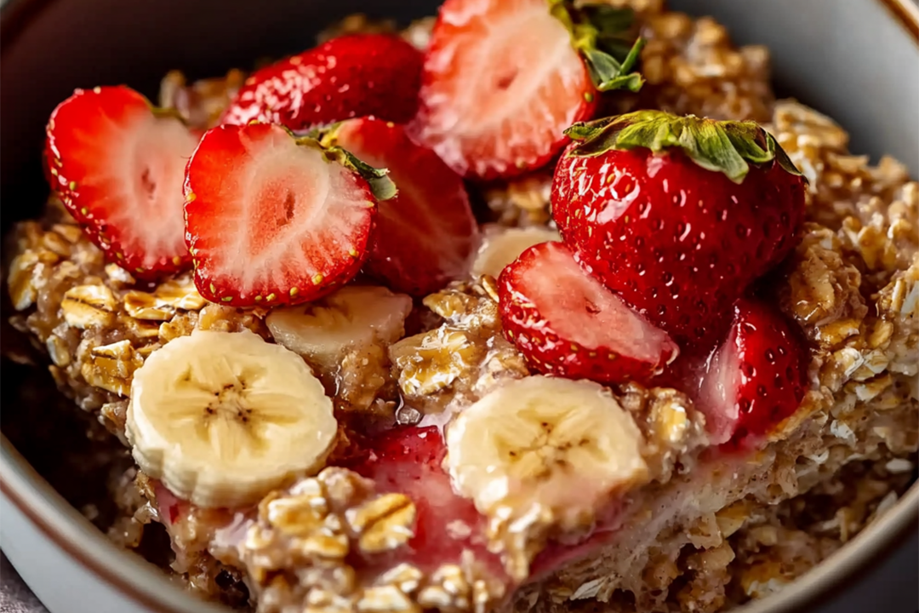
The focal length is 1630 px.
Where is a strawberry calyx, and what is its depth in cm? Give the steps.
Position in the image: (685, 136)
Edge pixels: (565, 130), (788, 157)
Span in pixels = √((788 − 565)² + (157 − 130)²) = 225 px
True span ≈ 3.1 cm
Depth = focal length × true span ÷ span in pixels = 1630 × 3.1 ÷ 225 = 22.5 cm
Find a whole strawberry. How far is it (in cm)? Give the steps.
Position in the image: (677, 213)
Edge pixels: (556, 174), (791, 248)
Span in pixels = √((791 − 556)² + (248 − 174)²) = 246 px
True span ≈ 3.4 cm
Depth = focal length × true span ÷ span in pixels = 1630 × 3.4 ÷ 246 = 22.5 cm
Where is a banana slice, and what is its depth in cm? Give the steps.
Position in the image: (228, 418)
Edge pixels: (128, 411), (336, 426)
Span in pixels = √((336 − 128)² + (426 − 411)²) = 209 px
True span ≈ 2.9 cm
Depth = focal length × true span ÷ span in pixels = 1630 × 2.9 ÷ 209 = 22.6 cm
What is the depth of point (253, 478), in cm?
21.8
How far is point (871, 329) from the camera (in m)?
0.242
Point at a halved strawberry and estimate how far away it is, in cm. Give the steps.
Position in the image: (275, 215)
Edge pixels: (185, 209), (372, 222)
Span in pixels = √((372 − 185)² + (222 − 209)²) = 187 px
True span ≈ 2.7 cm
Depth = focal length × true span ÷ span in pixels = 1630 × 2.7 ÷ 187 = 23.5 cm
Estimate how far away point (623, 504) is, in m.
0.223
